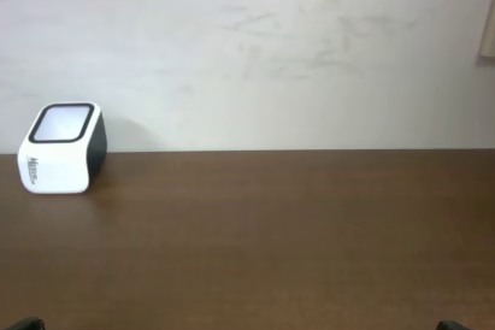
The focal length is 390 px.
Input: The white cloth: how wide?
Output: not visible
